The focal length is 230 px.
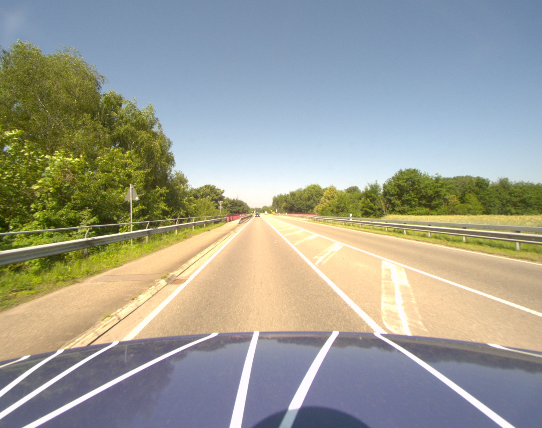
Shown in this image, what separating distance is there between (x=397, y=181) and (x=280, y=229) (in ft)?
110

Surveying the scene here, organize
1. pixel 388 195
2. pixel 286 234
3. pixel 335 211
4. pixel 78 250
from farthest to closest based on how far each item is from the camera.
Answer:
1. pixel 388 195
2. pixel 335 211
3. pixel 286 234
4. pixel 78 250

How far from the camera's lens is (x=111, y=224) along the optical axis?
34.6 ft

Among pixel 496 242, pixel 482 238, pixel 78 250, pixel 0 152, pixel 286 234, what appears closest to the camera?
pixel 78 250

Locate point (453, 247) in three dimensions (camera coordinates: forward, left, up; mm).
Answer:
(9871, -7243, -1344)

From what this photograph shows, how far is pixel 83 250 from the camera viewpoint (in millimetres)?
6699

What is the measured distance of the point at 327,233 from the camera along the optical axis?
16.9m

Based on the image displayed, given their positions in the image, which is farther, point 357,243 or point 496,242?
point 357,243

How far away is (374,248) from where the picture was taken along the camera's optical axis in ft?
33.3

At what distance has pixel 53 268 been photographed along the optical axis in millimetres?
6053

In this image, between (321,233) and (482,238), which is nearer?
(482,238)

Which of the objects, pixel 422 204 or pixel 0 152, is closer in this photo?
pixel 0 152

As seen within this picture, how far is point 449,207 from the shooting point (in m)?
48.0

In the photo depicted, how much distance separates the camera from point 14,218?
279 inches

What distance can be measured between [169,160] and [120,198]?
32.2 feet

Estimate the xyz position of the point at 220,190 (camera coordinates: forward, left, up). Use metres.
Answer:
(41.11, 9.04, 4.22)

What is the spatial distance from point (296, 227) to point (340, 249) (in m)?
13.2

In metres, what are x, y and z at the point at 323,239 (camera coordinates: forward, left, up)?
(13.46, -2.93, -1.47)

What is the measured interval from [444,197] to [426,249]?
48.3 metres

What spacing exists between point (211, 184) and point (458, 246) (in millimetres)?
36700

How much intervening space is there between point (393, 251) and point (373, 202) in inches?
1585

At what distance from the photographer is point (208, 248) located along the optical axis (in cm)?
1029

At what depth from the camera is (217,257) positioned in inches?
348
